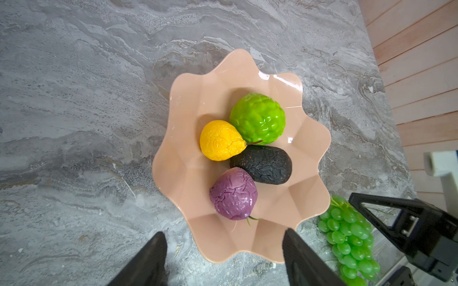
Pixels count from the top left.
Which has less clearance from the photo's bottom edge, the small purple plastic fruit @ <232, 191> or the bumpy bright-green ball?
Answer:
The small purple plastic fruit
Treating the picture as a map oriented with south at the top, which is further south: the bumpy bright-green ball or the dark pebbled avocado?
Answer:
The bumpy bright-green ball
